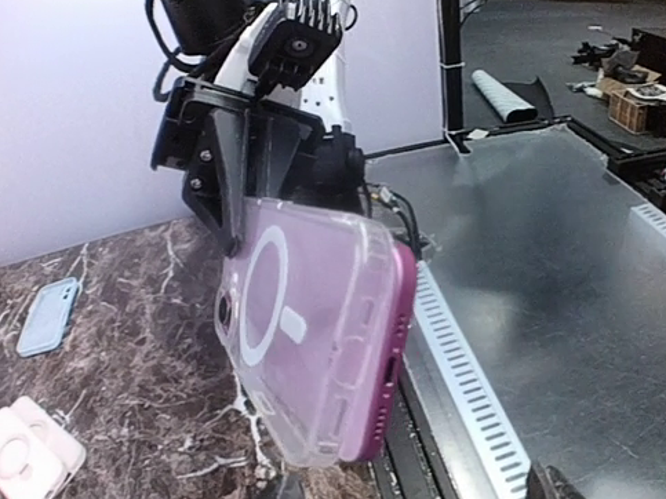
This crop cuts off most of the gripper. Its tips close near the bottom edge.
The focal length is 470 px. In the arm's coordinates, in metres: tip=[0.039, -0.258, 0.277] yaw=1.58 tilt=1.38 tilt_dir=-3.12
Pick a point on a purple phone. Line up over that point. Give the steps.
Purple phone: pixel (313, 309)
Where the gripper would land: below the picture
Gap right in the picture ~ -0.031 m
Gap up in the picture ~ 0.063 m
Picture right, in the arm's axes = (cos(yaw), sin(yaw)) = (cos(1.58), sin(1.58)) = (-0.009, 1.000)
Picture up, in the arm's axes = (-sin(yaw), cos(yaw)) = (-1.000, -0.009)
Move = gap right * picture right + gap up * picture up = -0.031 * (-0.009, 1.000) + 0.063 * (-1.000, -0.009) = (-0.063, -0.032) m
New position = tip + move = (0.039, -0.258) + (-0.063, -0.032) = (-0.024, -0.290) m
Distance to move = sqrt((-0.063)**2 + (-0.032)**2) = 0.071 m
Already lined up (within 0.02 m)? 0.071 >= 0.02, so no
